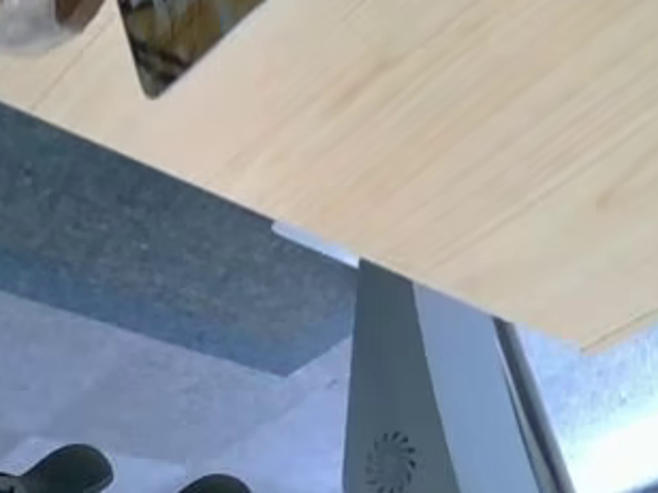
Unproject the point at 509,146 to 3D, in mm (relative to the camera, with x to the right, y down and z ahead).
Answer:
(76, -43, 414)

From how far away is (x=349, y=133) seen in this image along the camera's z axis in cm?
38.6

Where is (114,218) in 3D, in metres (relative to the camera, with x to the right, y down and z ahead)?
(-0.368, -0.047, 1.541)

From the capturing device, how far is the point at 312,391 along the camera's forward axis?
2.218m

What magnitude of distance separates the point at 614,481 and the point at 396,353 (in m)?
2.159

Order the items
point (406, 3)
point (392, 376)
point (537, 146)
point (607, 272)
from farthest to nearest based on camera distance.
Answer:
point (392, 376) → point (607, 272) → point (537, 146) → point (406, 3)

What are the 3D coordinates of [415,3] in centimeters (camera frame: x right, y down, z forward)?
(2.9, -8.6, 34.0)

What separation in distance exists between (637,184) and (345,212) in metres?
0.142

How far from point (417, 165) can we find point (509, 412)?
111.8cm

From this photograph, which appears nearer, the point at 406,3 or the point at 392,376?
the point at 406,3

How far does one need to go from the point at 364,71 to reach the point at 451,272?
6.12 inches

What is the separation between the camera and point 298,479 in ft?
8.624

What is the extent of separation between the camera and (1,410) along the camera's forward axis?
1.977 meters

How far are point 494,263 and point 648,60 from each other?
0.132m

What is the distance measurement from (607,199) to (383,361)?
944 mm

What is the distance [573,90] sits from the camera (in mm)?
395

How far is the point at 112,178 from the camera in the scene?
145.7cm

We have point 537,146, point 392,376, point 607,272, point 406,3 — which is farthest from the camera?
point 392,376

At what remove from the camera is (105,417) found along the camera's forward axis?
209.0cm

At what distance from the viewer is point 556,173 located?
43.8 centimetres

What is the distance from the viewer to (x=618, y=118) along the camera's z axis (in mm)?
417

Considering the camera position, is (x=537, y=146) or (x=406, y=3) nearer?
(x=406, y=3)
